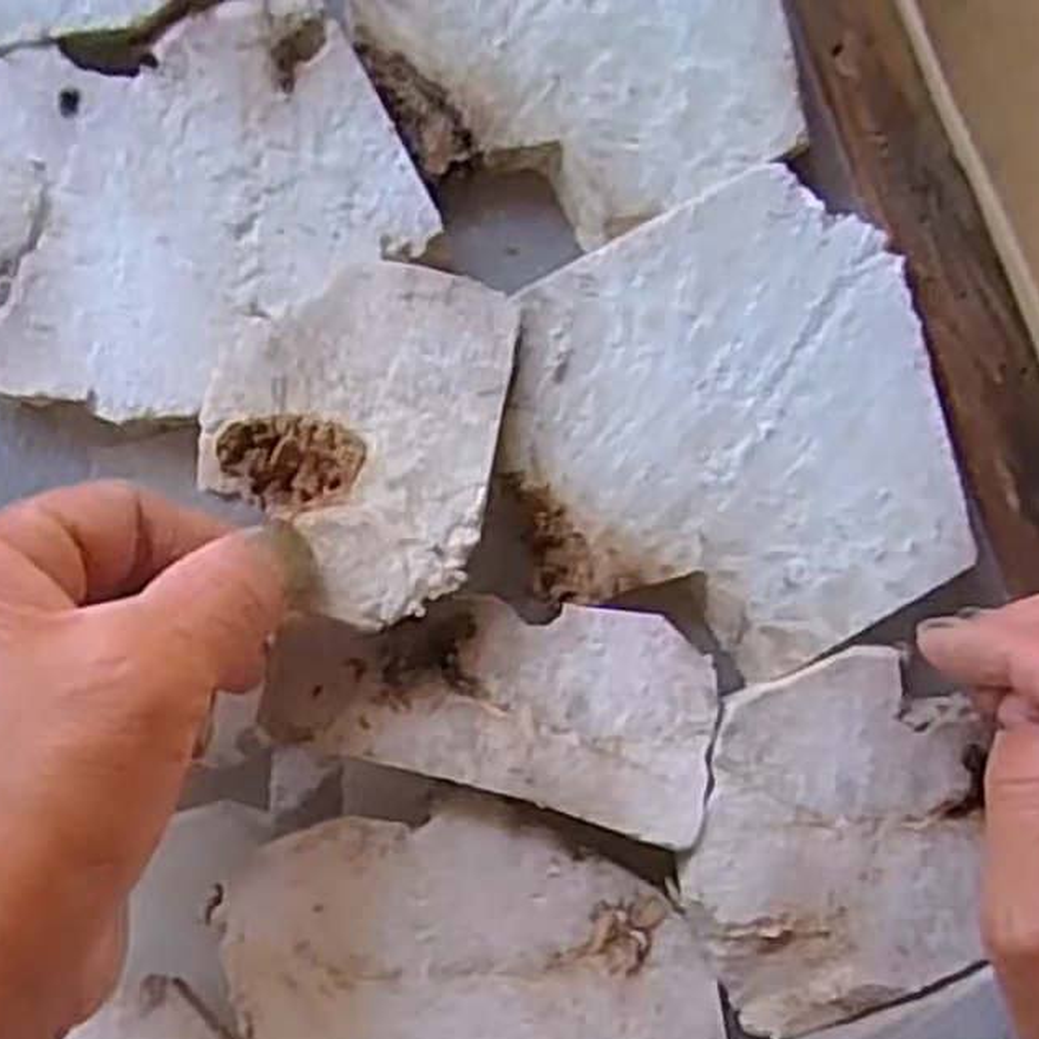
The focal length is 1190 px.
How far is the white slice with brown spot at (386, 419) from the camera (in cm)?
27.0
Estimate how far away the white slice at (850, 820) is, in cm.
28.9
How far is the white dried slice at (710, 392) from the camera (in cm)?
28.9
